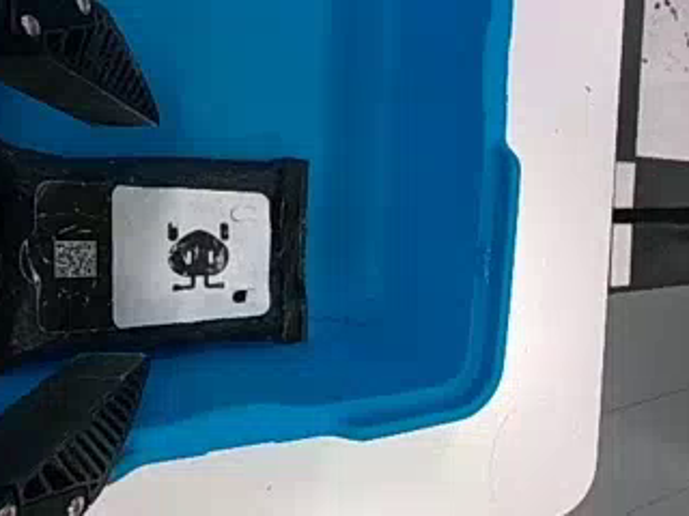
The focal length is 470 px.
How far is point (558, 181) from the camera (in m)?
0.328
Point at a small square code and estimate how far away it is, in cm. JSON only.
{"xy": [74, 259], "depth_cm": 17.2}
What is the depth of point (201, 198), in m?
0.194
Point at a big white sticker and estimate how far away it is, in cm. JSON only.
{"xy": [143, 291], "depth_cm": 18.4}
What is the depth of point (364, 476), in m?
0.278
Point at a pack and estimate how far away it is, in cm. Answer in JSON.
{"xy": [18, 259], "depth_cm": 16.7}
